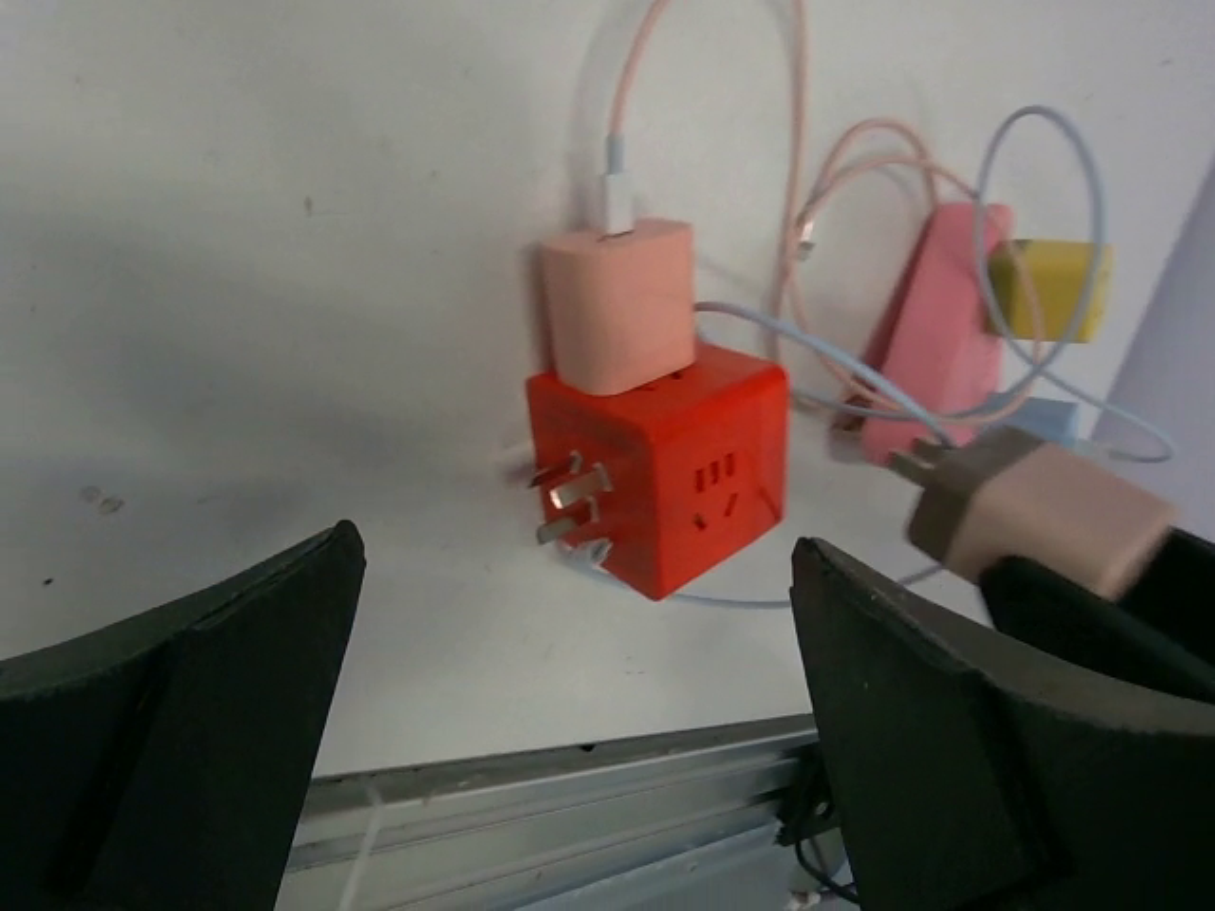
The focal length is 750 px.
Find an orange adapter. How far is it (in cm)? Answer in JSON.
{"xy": [665, 469], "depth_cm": 20.2}
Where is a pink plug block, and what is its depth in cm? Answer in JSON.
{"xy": [942, 355], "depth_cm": 33.2}
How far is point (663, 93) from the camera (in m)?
0.234
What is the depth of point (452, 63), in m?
0.188
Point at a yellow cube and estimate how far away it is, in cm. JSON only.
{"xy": [1056, 264], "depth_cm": 32.0}
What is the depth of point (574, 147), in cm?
22.0
